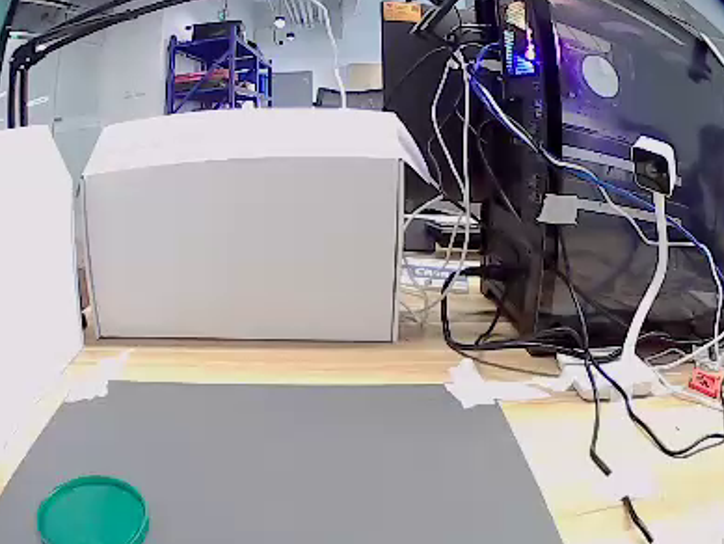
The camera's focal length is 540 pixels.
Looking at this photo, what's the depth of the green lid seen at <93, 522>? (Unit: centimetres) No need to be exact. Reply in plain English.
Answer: The camera's distance to the green lid seen at <93, 522> comes out to 26 centimeters.
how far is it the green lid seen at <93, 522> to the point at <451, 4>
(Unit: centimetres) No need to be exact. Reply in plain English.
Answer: Going straight from the green lid seen at <93, 522> to the point at <451, 4> covers 59 centimeters.
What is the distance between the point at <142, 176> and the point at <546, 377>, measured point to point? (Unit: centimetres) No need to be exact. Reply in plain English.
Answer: Straight-line distance, the point at <142, 176> to the point at <546, 377>: 44 centimeters.
